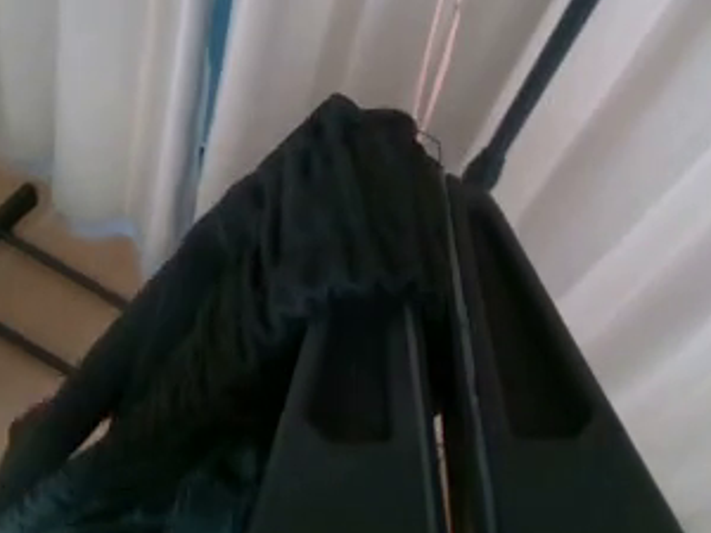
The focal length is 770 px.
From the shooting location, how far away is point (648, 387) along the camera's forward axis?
1.160 meters

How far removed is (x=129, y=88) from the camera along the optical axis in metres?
1.265

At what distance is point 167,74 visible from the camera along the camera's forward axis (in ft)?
3.679

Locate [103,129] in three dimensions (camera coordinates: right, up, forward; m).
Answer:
(-0.434, 0.239, 1.330)

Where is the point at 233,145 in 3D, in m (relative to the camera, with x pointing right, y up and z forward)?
(-0.184, 0.185, 1.175)

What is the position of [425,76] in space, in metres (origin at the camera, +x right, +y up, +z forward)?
(0.095, 0.253, 1.017)

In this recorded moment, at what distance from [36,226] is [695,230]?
120.0 centimetres

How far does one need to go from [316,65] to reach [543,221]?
39.1 centimetres

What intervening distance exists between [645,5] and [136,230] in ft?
3.475

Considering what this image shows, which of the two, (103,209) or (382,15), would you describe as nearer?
(382,15)

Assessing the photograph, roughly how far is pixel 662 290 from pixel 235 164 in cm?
65.6

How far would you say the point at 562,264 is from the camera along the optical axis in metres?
1.089

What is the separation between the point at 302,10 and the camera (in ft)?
3.222

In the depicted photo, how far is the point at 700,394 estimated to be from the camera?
1.165 m

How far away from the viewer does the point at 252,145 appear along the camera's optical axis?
117.8 cm

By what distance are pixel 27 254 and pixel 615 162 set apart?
109.3cm

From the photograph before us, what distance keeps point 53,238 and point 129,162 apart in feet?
0.834

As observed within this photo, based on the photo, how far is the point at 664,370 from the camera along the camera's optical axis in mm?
1116

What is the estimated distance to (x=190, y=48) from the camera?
1.068m
